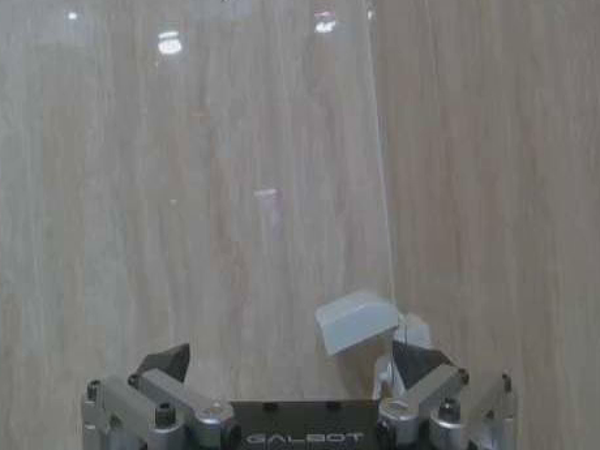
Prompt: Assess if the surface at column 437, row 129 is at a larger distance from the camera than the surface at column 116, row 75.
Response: Nope

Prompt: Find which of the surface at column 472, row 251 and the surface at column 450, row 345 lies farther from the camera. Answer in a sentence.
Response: That's the surface at column 450, row 345.

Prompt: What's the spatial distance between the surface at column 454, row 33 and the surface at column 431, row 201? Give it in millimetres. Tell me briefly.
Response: Roughly 163 millimetres.

